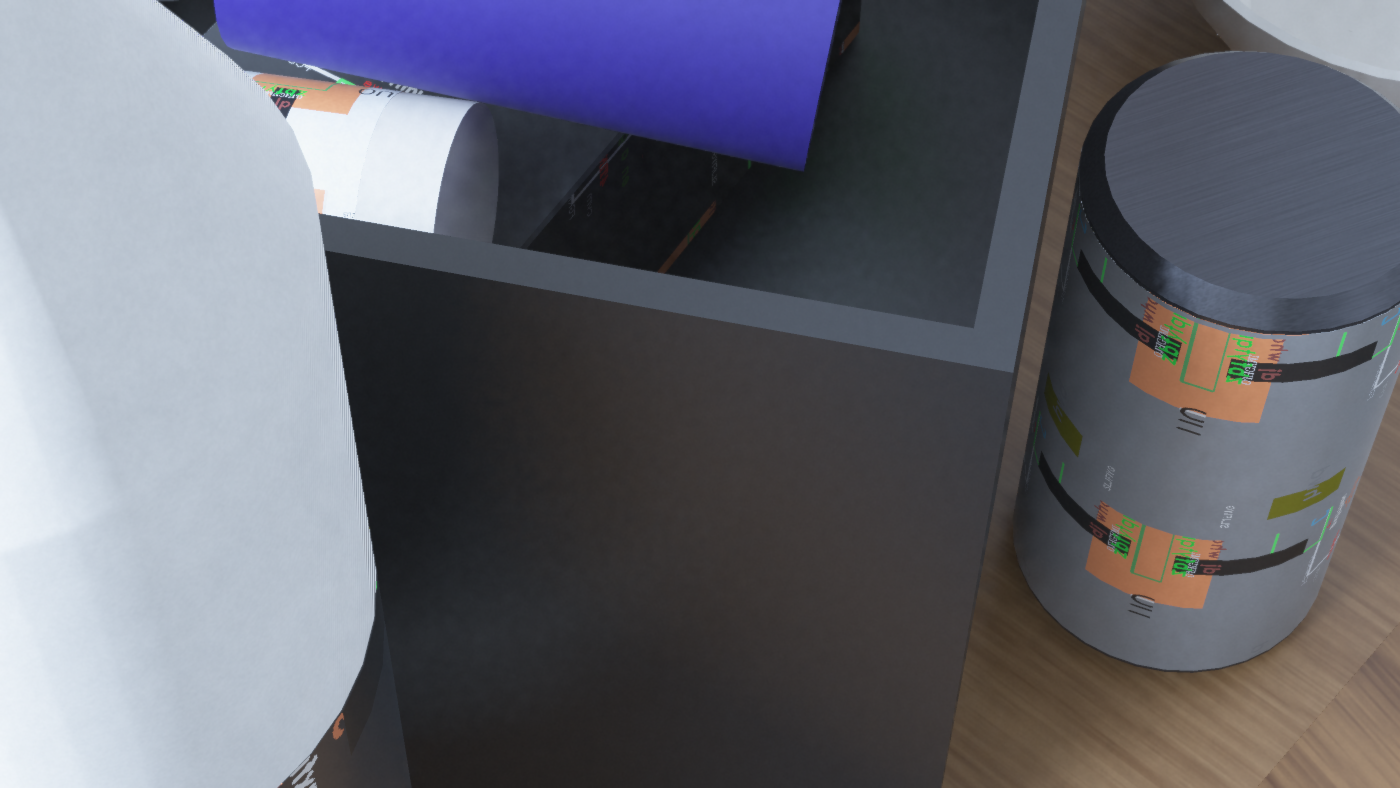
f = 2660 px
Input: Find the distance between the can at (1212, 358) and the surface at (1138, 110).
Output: 0.049 m.
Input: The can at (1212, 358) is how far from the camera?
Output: 0.464 m.
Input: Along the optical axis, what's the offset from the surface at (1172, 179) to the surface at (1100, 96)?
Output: 0.178 m.
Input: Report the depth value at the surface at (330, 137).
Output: 0.489 m.
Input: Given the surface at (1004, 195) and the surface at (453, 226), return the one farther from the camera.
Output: The surface at (453, 226).
